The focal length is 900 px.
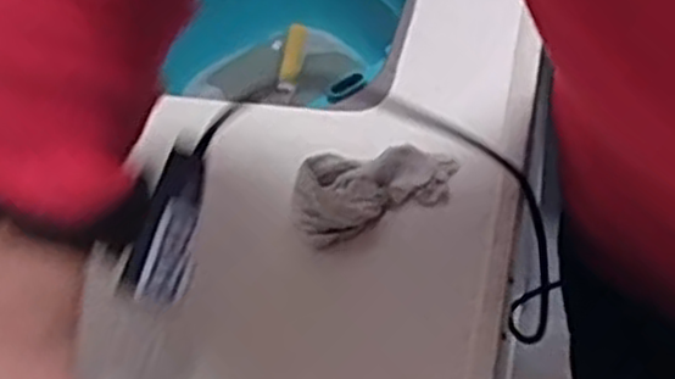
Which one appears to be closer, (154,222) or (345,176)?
(154,222)

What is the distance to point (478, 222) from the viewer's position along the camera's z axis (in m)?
0.483

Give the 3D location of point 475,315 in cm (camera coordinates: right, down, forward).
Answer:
(6.9, 6.2, 44.4)

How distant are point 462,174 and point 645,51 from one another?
273mm

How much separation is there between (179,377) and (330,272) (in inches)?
3.62

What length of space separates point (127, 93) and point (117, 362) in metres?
0.174

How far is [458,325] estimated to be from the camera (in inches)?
17.51

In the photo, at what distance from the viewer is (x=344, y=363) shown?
44.6 cm

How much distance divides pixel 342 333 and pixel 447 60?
0.698 ft

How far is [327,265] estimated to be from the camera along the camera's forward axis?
1.577 feet

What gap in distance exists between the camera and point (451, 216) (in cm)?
48.9

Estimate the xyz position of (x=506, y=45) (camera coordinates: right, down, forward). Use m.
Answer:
(0.111, -0.094, 0.583)

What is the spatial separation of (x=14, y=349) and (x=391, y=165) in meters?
0.219

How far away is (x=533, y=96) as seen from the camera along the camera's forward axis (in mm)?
534

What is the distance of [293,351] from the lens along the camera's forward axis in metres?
0.453

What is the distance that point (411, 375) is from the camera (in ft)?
1.418

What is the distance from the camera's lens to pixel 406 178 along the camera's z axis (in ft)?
1.636

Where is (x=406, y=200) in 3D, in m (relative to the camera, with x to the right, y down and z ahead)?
(0.038, 0.006, 0.496)

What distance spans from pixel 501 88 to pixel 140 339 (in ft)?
0.872

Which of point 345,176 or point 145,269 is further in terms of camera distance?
point 345,176
